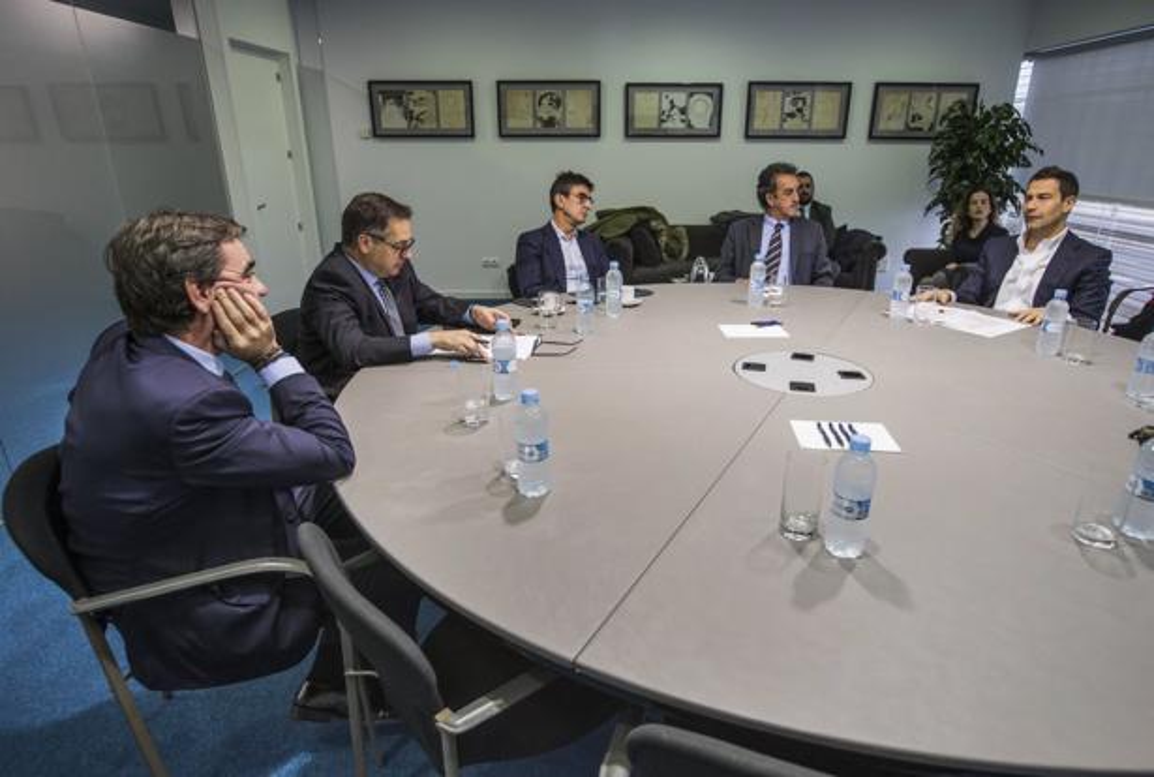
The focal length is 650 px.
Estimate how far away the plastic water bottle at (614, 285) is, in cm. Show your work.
Edges: (614, 260), (613, 317)
Physical span ≈ 26.4 cm
Span in the image = √((614 − 613)² + (317 − 260)²) = 57 px
Depth = focal length × physical span / span in the image = 650 × 26.4 / 57 = 301.1 cm
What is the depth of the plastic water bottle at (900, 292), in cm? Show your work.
Edges: (904, 265), (897, 318)
Physical span ≈ 24.4 cm
Span in the image = √((904 − 897)² + (318 − 265)²) = 53 px
Depth = focal length × physical span / span in the image = 650 × 24.4 / 53 = 299.2 cm
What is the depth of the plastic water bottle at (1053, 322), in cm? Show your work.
Edges: (1064, 289), (1047, 356)
Physical span ≈ 25.5 cm
Span in the image = √((1064 − 1047)² + (356 − 289)²) = 69 px
Depth = focal length × physical span / span in the image = 650 × 25.5 / 69 = 240.2 cm
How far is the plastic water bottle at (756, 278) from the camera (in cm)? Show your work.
Edges: (758, 255), (754, 307)
Physical span ≈ 25.0 cm
Span in the image = √((758 − 754)² + (307 − 255)²) = 52 px
Depth = focal length × physical span / span in the image = 650 × 25.0 / 52 = 312.5 cm
